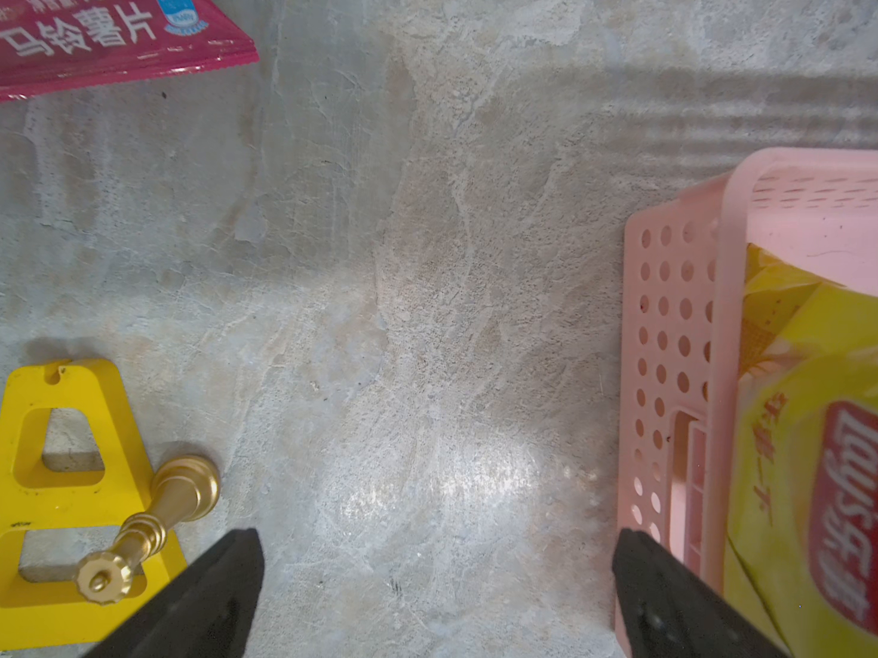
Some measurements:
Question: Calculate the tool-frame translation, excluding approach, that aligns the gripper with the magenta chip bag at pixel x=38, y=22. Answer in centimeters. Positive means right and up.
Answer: -12.8, 10.9

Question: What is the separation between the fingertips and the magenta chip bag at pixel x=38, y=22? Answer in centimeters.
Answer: 19.1

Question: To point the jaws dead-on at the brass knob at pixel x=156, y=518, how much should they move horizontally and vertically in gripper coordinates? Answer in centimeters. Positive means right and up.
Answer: -11.5, -5.4

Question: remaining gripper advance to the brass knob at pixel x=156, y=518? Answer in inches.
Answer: 1.9

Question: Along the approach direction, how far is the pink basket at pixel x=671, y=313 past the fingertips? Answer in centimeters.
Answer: 9.5

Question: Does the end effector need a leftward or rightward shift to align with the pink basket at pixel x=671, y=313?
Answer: right

